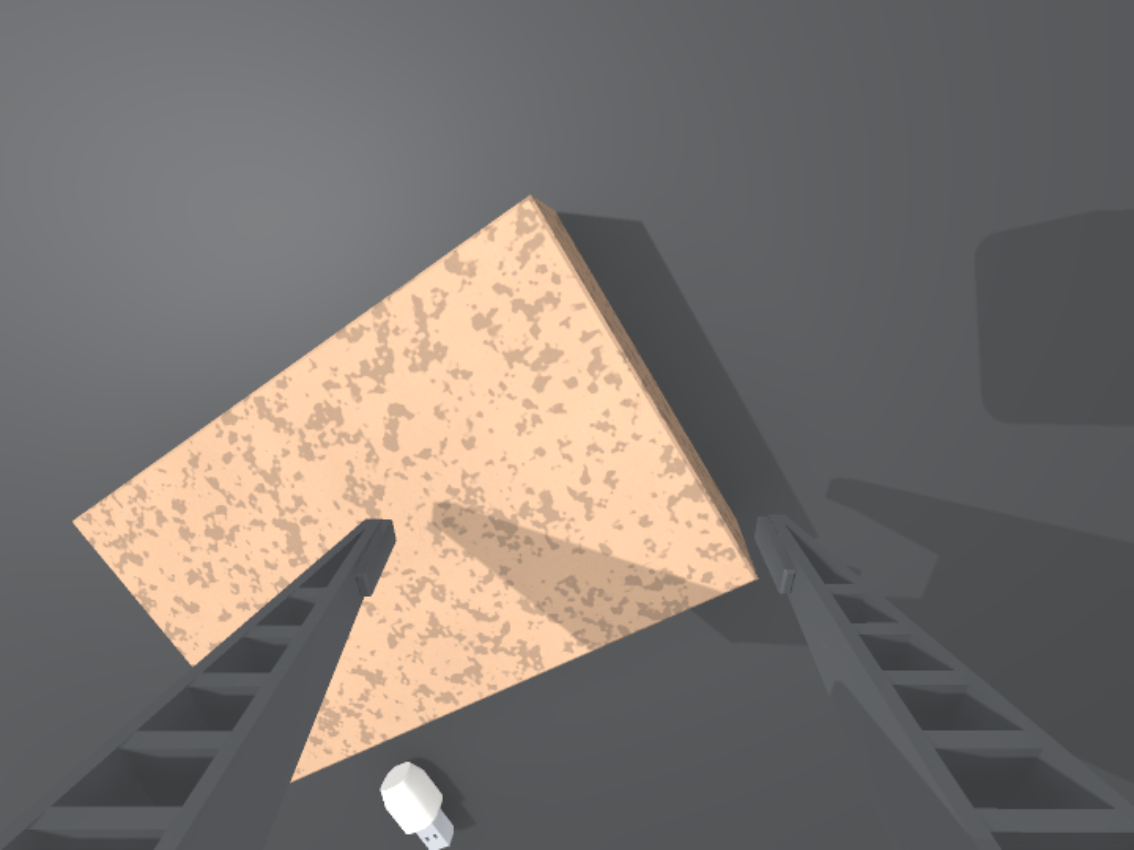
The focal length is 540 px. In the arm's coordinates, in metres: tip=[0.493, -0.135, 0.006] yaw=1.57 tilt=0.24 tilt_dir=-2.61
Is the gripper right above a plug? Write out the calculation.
Plug: pixel (416, 805)
Where the gripper would land: (578, 511)
Error right in the picture ≈ -0.058 m
Error up in the picture ≈ -0.119 m
Picture right, in the arm's axes = (cos(yaw), sin(yaw)) = (cos(1.57), sin(1.57)) = (0.001, 1.000)
Picture up, in the arm's axes = (-sin(yaw), cos(yaw)) = (-1.000, 0.001)
Move = error right × picture right + error up × picture up = -0.058 × (0.001, 1.000) + (-0.119) × (-1.000, 0.001) = (0.119, -0.058) m
New position = tip + move = (0.493, -0.135) + (0.119, -0.058) = (0.612, -0.193) m
Length of the move = √(0.119² + (-0.058)²) = 0.132 m
Lined up (within 0.02 m)? 0.132 ≥ 0.02, so no
